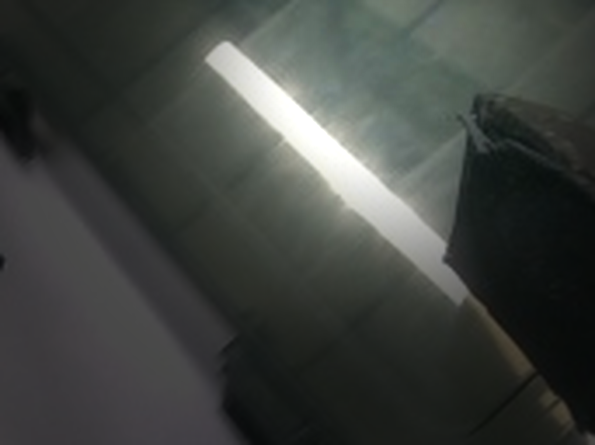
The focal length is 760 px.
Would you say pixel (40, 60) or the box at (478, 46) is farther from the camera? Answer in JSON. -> {"result": "box at (478, 46)"}
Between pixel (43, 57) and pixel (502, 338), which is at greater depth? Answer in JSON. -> {"result": "pixel (43, 57)"}
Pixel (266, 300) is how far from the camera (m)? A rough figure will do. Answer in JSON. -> {"result_m": 0.14}
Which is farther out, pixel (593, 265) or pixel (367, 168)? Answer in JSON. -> {"result": "pixel (367, 168)"}
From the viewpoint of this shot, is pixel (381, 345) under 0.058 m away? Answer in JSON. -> {"result": false}
